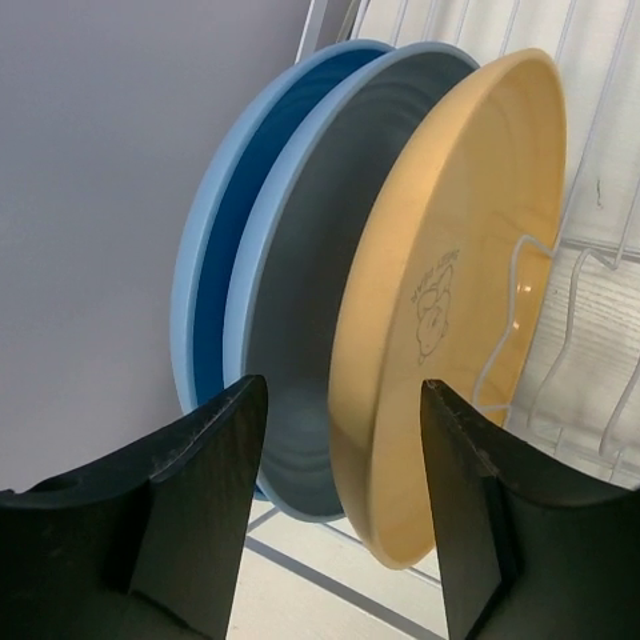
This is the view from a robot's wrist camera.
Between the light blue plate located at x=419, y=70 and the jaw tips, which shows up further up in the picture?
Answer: the light blue plate located at x=419, y=70
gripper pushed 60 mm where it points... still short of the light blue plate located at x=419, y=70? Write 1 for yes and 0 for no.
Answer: 1
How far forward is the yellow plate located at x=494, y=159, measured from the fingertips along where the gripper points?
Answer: 101 mm
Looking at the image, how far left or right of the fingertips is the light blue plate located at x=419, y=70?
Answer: right: 25 mm
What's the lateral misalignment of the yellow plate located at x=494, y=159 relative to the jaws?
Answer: right: 57 mm
